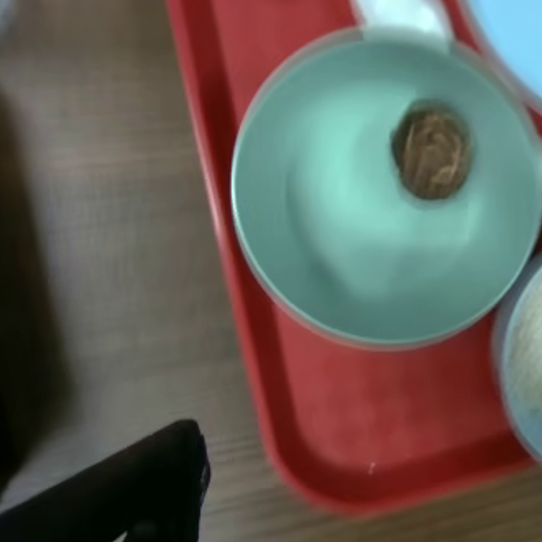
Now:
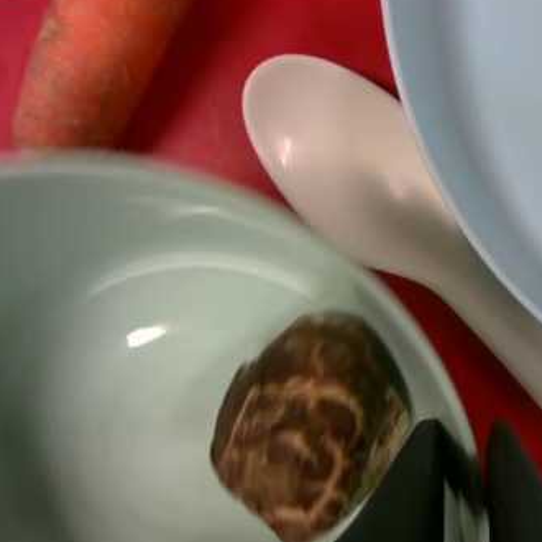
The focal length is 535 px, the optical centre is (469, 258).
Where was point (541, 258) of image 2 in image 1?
[502, 52]
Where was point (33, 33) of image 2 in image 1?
out of view
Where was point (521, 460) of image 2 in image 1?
on the gripper
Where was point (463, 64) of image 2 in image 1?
out of view
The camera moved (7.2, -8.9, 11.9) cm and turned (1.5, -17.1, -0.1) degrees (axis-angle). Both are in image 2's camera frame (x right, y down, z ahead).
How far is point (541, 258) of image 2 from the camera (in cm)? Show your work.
Match in image 1: (502, 52)
Lens distortion: small
Without the rotation = (502, 52) rotated by (-1.5, 17.1, 0.1) degrees = (670, 55)
Parallax in y = 55 - 258 = -203 px
Pixels from centre = 55 - 258 = -203 px
Depth = (focal length * move down - pixels from centre * move ahead) / parallax = (535 * (-8.9) - (-203) * 11.9) / (-203) = (-4761.5 - (-2415.7)) / (-203) = -2345.8 / (-203) = 11.6 cm
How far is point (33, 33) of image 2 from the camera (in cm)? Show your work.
Match in image 1: out of view, so can't triangulate
Depth ~ 11.8 cm
